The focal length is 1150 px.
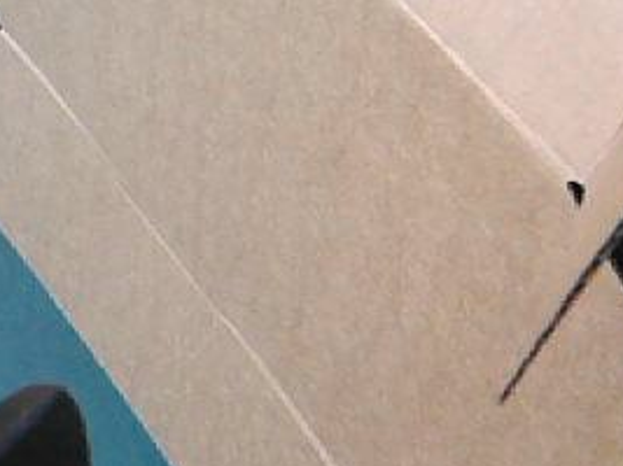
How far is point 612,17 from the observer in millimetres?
228

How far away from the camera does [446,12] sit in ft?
0.877

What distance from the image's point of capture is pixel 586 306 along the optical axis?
25.5 cm

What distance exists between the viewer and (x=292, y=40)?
1.048 feet

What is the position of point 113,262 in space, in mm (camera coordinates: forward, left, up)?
(468, 77, -11)

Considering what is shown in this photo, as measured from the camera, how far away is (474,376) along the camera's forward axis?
0.972 ft

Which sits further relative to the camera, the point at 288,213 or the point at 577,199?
the point at 288,213

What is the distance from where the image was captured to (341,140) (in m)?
0.314

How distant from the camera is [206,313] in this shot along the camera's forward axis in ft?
1.379

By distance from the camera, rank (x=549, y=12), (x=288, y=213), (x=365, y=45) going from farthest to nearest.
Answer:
(x=288, y=213) > (x=365, y=45) > (x=549, y=12)

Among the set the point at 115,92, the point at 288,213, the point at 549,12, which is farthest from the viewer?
the point at 115,92

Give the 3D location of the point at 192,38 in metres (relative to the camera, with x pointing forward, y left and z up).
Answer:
(0.363, 0.037, 0.061)

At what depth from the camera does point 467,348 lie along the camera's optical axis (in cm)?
29.5

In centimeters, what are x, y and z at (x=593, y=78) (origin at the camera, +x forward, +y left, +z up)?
(23.6, -5.9, 3.3)

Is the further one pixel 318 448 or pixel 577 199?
pixel 318 448

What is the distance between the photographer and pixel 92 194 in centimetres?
46.5

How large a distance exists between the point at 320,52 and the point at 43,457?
21.1 centimetres

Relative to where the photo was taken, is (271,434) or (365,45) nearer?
(365,45)

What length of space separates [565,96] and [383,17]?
6.1 cm

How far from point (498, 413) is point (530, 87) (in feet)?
0.292

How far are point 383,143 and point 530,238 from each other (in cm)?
5.4

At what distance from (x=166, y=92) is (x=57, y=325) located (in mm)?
181

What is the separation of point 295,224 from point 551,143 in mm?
114
